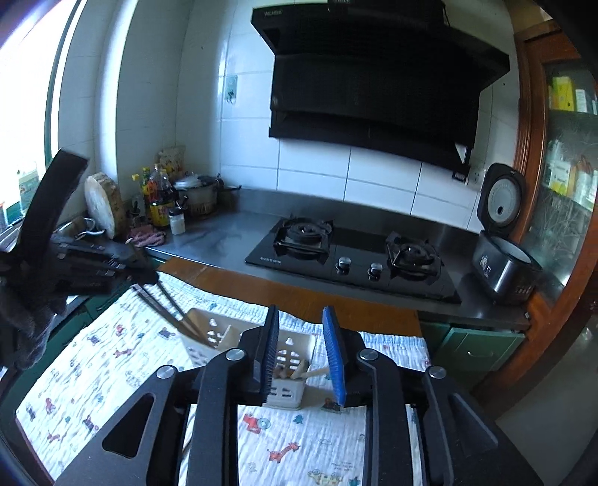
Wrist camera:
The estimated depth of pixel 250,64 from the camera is 81.5 cm.
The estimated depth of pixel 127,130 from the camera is 74.2 cm.
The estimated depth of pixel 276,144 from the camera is 99.6 cm.
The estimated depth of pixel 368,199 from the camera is 101.2 cm.
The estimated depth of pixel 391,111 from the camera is 72.5 cm.
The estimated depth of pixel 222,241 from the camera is 85.4 cm.
